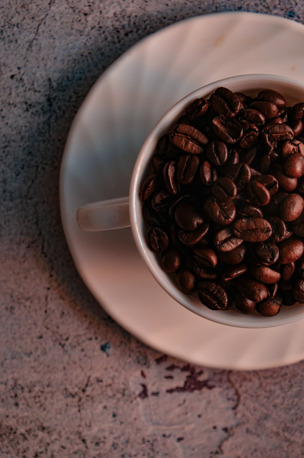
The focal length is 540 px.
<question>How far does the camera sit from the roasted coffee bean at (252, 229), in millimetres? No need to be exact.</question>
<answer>165</answer>
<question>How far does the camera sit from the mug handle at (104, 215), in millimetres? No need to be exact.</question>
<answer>186</answer>
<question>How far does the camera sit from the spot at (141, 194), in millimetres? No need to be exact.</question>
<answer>179</answer>
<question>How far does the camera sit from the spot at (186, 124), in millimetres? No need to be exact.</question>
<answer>176</answer>
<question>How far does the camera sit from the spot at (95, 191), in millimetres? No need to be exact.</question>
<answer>222</answer>
